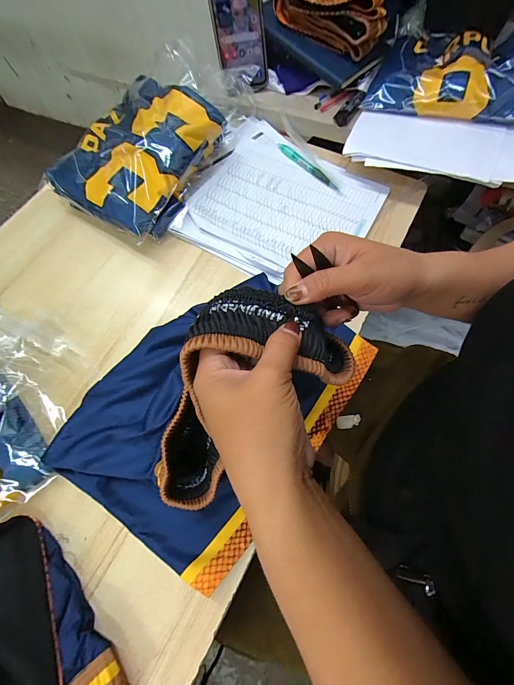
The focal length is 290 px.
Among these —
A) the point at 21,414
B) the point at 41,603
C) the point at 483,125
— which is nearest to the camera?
the point at 41,603

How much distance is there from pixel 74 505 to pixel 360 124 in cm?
67.6

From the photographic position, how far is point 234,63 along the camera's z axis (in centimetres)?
49.9

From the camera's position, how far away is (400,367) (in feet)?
1.326

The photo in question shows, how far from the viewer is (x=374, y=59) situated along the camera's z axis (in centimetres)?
49.2

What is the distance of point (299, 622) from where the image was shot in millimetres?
140

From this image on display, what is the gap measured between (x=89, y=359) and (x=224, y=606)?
33.6 cm

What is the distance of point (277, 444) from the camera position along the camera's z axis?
152 millimetres

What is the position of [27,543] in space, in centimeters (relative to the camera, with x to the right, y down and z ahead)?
(-23.9, 21.1, 32.4)

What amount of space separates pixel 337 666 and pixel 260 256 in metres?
0.417

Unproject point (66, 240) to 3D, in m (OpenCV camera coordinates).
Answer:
(-0.310, -0.169, 0.498)

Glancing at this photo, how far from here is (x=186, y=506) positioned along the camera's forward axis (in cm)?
27.4

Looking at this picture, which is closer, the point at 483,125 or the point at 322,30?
the point at 483,125

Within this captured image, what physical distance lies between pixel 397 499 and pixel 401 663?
165mm

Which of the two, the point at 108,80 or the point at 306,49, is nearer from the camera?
the point at 306,49

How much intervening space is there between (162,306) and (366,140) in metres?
0.415

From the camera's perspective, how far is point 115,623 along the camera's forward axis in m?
0.313

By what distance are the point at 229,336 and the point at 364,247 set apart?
0.118 meters

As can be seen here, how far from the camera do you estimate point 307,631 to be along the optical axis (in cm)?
13.8

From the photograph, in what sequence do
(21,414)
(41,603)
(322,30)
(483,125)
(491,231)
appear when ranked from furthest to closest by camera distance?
(491,231) > (322,30) > (483,125) > (21,414) > (41,603)

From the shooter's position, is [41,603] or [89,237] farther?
[89,237]

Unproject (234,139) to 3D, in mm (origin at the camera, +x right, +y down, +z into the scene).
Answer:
(-38, -370, 528)

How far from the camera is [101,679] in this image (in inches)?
10.84
